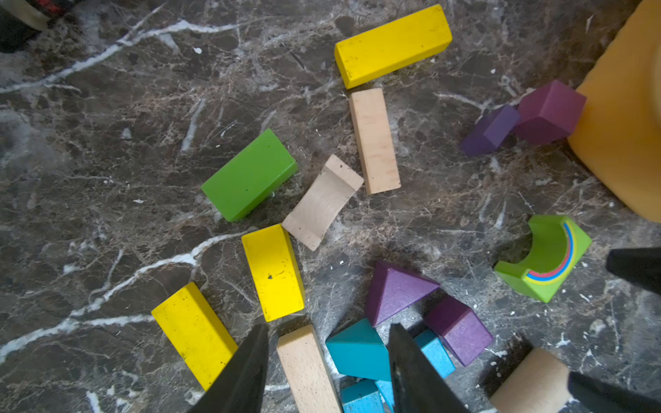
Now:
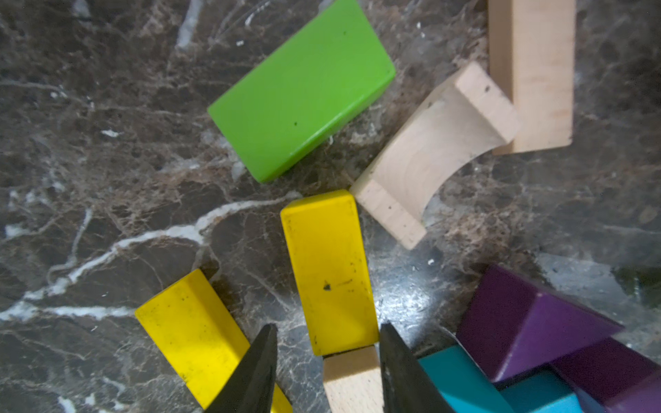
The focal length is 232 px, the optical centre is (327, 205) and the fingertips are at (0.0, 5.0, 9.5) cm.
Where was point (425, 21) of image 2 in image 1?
[320, 128]
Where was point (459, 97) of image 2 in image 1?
[329, 170]
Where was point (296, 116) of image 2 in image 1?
[247, 186]
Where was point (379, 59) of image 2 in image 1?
[286, 157]
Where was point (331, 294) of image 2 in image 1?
[272, 281]
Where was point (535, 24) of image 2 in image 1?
[370, 130]
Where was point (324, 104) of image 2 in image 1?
[260, 180]
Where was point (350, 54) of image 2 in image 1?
[272, 156]
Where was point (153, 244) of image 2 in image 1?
[162, 268]
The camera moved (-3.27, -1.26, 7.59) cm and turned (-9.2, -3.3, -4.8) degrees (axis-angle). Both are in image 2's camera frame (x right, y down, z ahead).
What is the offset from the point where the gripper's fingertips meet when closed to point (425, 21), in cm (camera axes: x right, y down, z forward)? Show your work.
Same point in image 1: (320, 128)
Lens distortion: small
Without the rotation = (320, 128) rotated by (9.2, 3.3, 4.8) degrees = (342, 84)
Disparity in x = 342 − 425 = -83 px
Pixels from centre = 342 − 327 = 15 px
Depth = (focal length × move right − pixels from centre × move ahead) / disparity = (232 × (-3.27) − 15 × 7.59) / (-83) = (-758.64 − 113.85) / (-83) = -872.49 / (-83) = 10.5 cm
Right of the camera ≈ 4.4 cm
Down from the camera ≈ -7.8 cm
From the fingertips = (right, down, depth) − fingertips = (4.4, -7.8, 10.5) − (0.0, 5.0, 9.5) = (4.4, -12.8, 1.0) cm
Between the fingers? no
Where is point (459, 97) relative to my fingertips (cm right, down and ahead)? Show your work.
Same point in image 1: (329, 170)
Lens distortion: small
Without the rotation = (329, 170) rotated by (9.2, 3.3, 4.8) degrees = (347, 131)
Disparity in x = 347 − 459 = -112 px
Pixels from centre = 347 − 327 = 20 px
Depth = (focal length × move right − pixels from centre × move ahead) / disparity = (232 × (-3.27) − 20 × 7.59) / (-112) = (-758.64 − 151.8) / (-112) = -910.44 / (-112) = 8.1 cm
Right of the camera ≈ 4.7 cm
Down from the camera ≈ -3.6 cm
From the fingertips = (right, down, depth) − fingertips = (4.7, -3.6, 8.1) − (0.0, 5.0, 9.5) = (4.7, -8.6, -1.4) cm
Between the fingers? no
